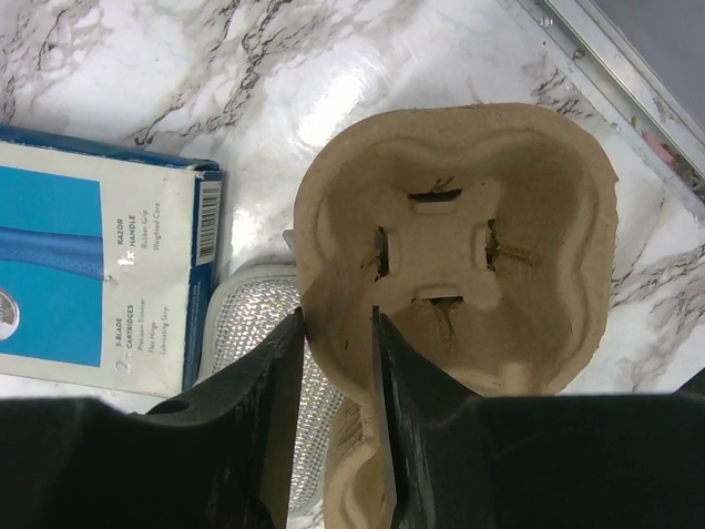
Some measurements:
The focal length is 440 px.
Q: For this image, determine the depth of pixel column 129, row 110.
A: About 20.9 cm from the camera.
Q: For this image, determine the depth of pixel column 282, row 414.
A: About 10.0 cm from the camera.
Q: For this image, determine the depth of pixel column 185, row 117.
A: About 21.0 cm from the camera.
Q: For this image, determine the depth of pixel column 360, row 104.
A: About 20.7 cm from the camera.
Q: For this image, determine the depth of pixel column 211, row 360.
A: About 22.3 cm from the camera.
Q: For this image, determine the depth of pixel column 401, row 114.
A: About 13.6 cm from the camera.
